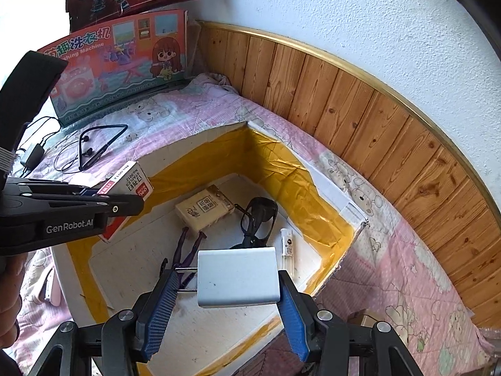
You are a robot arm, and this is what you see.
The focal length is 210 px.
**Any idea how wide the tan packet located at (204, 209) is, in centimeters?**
7.0 centimeters

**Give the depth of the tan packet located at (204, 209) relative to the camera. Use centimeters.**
29.1 centimeters

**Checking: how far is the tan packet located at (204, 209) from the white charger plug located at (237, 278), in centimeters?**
19.5 centimeters

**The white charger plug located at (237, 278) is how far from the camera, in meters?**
0.104 meters

